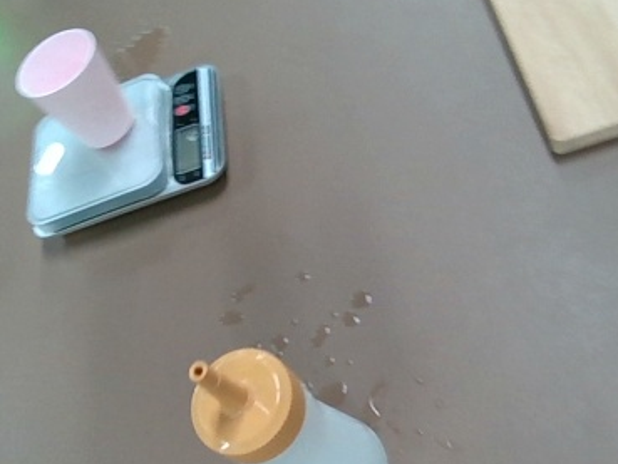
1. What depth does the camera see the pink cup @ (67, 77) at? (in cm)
Roughly 53.5 cm.
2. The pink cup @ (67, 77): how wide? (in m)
Roughly 0.065 m.
